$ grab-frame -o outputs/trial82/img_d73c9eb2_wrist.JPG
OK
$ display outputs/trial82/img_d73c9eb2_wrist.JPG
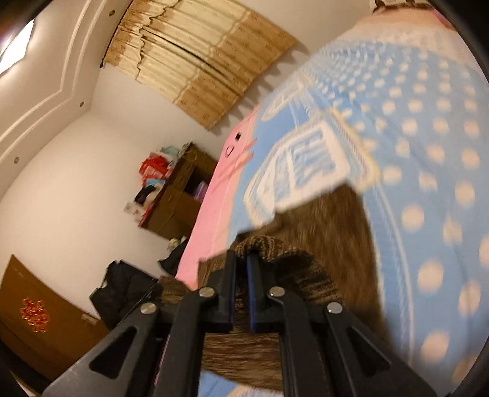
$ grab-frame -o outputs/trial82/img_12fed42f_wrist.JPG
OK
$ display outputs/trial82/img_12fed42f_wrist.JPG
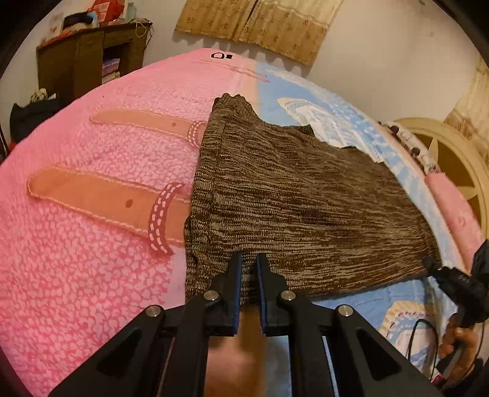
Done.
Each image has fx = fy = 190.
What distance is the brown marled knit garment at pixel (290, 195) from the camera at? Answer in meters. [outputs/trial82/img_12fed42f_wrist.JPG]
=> The distance from the camera to the brown marled knit garment at pixel (290, 195) is 0.16 m.
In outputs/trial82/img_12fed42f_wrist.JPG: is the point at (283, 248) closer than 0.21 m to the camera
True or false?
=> True
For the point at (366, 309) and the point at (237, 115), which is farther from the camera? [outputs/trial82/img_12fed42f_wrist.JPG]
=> From the camera's viewpoint, the farther of the point at (366, 309) and the point at (237, 115) is the point at (237, 115).
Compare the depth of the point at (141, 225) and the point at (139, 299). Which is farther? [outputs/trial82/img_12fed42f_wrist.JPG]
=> Of the point at (141, 225) and the point at (139, 299), the one farther from the camera is the point at (141, 225).
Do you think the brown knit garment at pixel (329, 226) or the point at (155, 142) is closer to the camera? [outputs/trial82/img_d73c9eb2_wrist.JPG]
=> Of the brown knit garment at pixel (329, 226) and the point at (155, 142), the shallower in depth is the brown knit garment at pixel (329, 226).
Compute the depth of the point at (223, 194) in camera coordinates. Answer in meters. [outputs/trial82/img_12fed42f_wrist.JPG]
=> The point at (223, 194) sits 0.14 m from the camera.
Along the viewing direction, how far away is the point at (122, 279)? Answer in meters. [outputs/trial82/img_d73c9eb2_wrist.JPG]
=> From where the picture was taken, the point at (122, 279) is about 1.46 m away.
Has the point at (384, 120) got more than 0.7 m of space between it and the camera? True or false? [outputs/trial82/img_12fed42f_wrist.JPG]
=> True
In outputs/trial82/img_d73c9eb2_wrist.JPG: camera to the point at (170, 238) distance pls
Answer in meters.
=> Measured from the camera, the point at (170, 238) is 2.11 m away.
